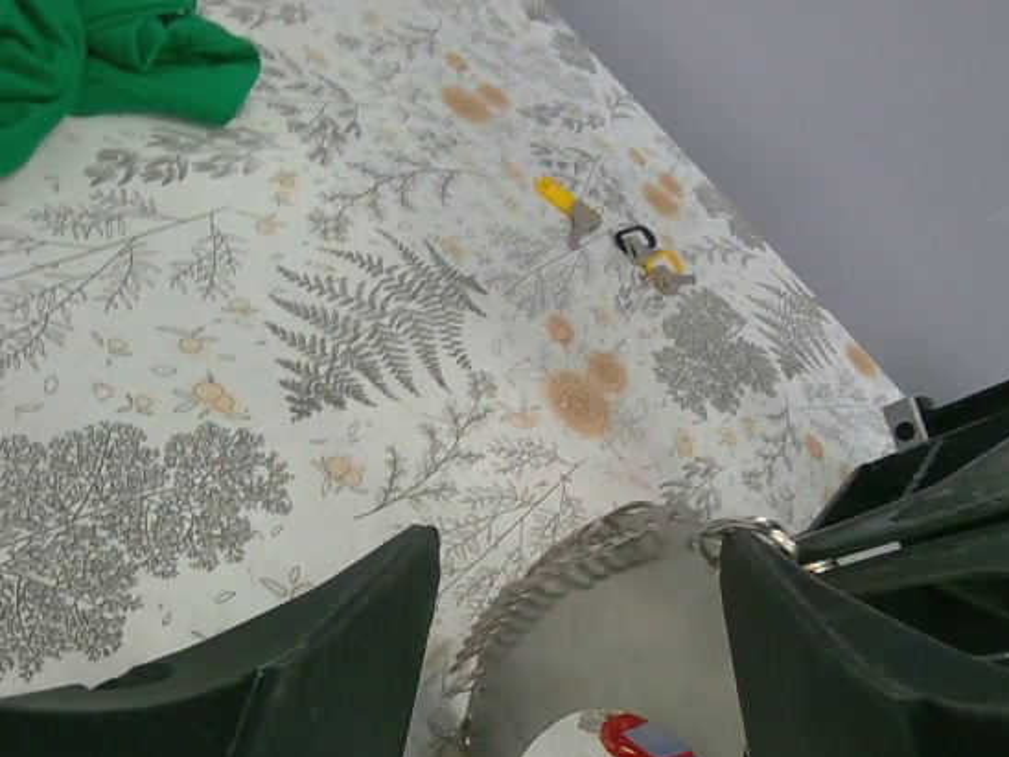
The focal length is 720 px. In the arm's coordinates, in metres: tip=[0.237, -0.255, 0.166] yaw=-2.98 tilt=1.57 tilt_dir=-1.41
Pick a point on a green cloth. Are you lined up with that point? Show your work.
Green cloth: at (76, 56)
Where the gripper would land, going straight down: (341, 742)
Error right in the image ≈ -0.187 m
Error up in the image ≈ 0.256 m
Image right, in the arm's axes = (cos(yaw), sin(yaw)) = (cos(-2.98), sin(-2.98)) = (-0.987, -0.161)
Image up, in the arm's axes = (-sin(yaw), cos(yaw)) = (0.161, -0.987)
Move = error right × image right + error up × image up = -0.187 × (-0.987, -0.161) + 0.256 × (0.161, -0.987) = (0.226, -0.223) m
New position = tip + move = (0.237, -0.255) + (0.226, -0.223) = (0.463, -0.478) m
Distance to move = √(0.226² + (-0.223)²) = 0.317 m
Lined up (within 0.02 m)? 0.317 ≥ 0.02, so no
